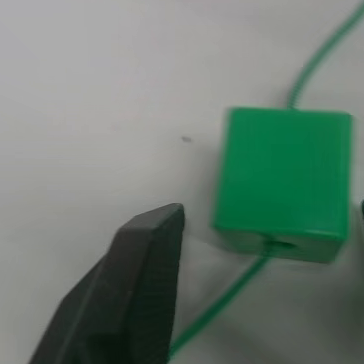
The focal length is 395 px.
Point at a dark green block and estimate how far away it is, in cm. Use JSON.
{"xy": [285, 182], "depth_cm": 8.5}
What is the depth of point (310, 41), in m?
0.120
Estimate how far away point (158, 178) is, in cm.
11.4
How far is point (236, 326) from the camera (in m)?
0.098
